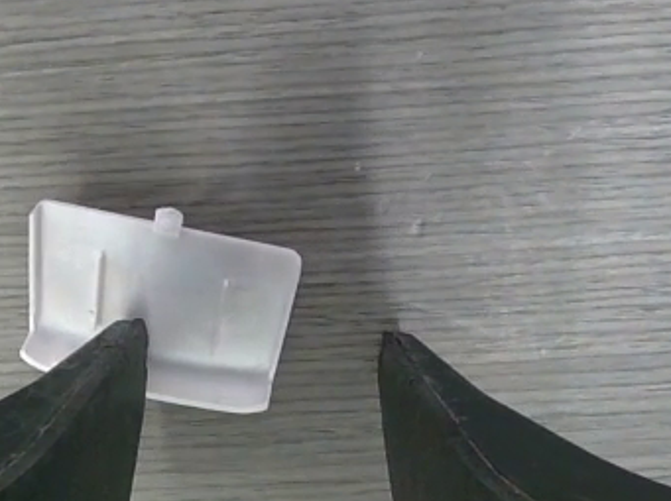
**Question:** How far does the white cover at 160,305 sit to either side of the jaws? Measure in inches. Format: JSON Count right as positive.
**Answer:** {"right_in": -0.7}

